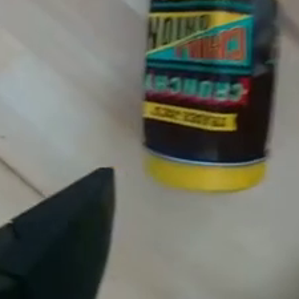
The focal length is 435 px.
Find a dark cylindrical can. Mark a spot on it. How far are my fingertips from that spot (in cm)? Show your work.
Where the fingertips would meet: at (229, 191), depth ≈ 10.9 cm
Dark cylindrical can: at (210, 25), depth ≈ 14.9 cm
Forward = object depth - fingertip depth = 14.9 - 10.9 = 4.0 cm
Right of the fingertips ≈ -0.3 cm
Down from the fingertips ≈ -5.0 cm
Total distance = sqrt(forward^2 + right^2 + down^2) = sqrt(4.0^2 + (-0.3)^2 + (-5.0)^2) = 6.4 cm
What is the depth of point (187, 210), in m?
0.205
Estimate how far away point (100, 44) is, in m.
0.197
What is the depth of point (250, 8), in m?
0.147
